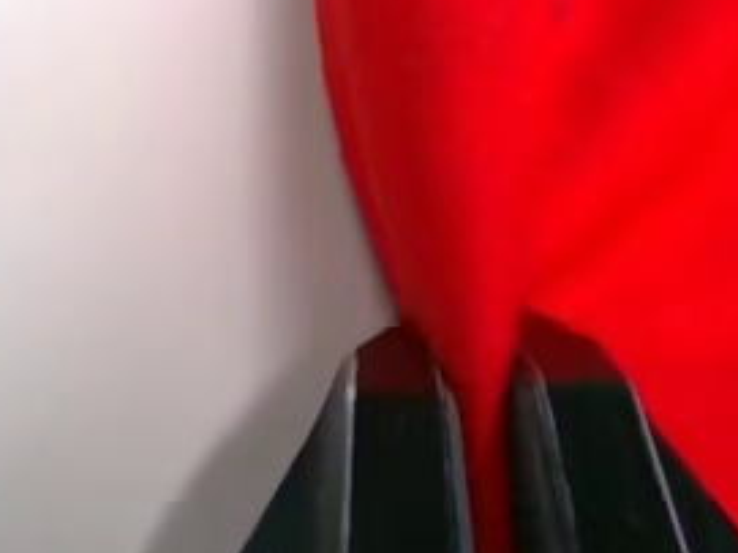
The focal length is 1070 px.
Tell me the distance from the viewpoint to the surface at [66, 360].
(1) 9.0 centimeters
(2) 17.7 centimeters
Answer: (1) 9.0 centimeters
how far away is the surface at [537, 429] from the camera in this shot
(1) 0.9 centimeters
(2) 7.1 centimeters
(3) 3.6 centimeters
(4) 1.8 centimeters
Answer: (2) 7.1 centimeters
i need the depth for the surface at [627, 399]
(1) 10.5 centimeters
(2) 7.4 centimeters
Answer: (2) 7.4 centimeters
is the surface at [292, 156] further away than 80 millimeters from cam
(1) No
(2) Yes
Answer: (2) Yes
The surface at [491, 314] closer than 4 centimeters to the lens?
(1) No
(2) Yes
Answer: (1) No
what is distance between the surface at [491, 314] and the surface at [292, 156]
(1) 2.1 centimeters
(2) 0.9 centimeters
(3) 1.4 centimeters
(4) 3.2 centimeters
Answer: (4) 3.2 centimeters
